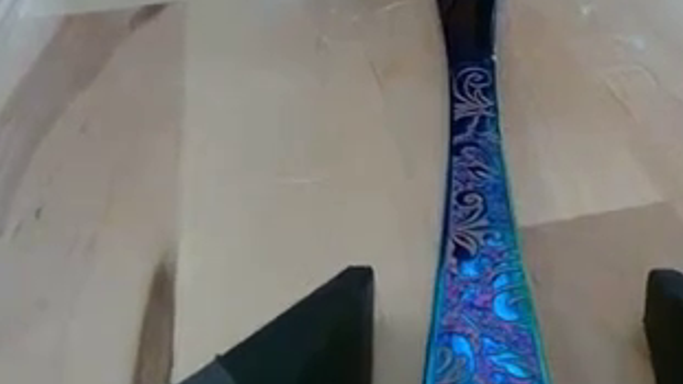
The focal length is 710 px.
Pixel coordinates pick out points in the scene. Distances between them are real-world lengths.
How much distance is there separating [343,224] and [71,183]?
0.060m

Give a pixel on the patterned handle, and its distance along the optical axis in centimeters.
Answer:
(479, 363), 9.7 centimeters

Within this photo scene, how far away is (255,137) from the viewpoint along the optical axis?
0.158m

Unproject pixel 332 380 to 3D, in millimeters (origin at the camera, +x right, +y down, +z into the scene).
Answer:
(-1, 21, 82)

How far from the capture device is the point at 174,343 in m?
0.119

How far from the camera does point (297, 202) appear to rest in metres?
0.139

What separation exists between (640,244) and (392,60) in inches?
3.13

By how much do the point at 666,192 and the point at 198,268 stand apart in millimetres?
86

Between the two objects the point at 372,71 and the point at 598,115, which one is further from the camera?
the point at 372,71

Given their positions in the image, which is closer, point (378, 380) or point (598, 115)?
point (378, 380)

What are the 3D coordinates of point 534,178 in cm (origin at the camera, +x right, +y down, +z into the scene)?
(3.7, -0.3, 13.2)

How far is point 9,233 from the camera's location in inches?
5.78

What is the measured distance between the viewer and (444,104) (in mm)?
158

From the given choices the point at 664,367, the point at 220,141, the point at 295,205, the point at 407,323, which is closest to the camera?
the point at 664,367

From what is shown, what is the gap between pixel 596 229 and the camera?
12.1cm

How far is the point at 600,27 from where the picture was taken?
174 mm

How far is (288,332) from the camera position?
83 millimetres

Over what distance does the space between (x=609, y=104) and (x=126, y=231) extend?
0.331 feet
